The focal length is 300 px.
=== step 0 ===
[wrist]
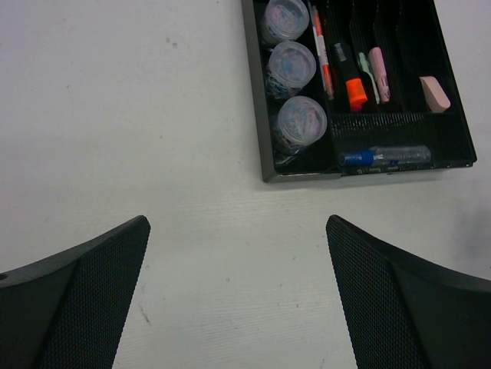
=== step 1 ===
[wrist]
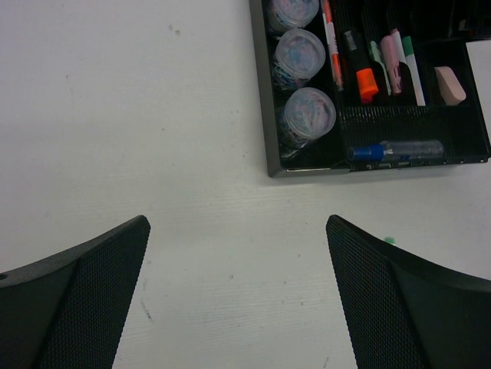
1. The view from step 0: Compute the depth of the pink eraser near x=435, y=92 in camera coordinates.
430 mm
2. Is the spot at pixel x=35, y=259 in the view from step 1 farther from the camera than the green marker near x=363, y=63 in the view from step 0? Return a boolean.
false
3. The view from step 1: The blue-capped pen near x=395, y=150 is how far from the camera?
383 mm
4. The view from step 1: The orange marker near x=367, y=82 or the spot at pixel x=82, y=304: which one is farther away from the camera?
the orange marker near x=367, y=82
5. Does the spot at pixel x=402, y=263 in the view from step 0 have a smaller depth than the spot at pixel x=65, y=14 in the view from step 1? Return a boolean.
true
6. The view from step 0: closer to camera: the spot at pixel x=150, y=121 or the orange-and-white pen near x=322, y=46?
the spot at pixel x=150, y=121
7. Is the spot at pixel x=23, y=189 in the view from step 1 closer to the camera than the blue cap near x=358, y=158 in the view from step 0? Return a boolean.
true
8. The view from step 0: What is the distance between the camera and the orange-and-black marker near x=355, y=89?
404 mm
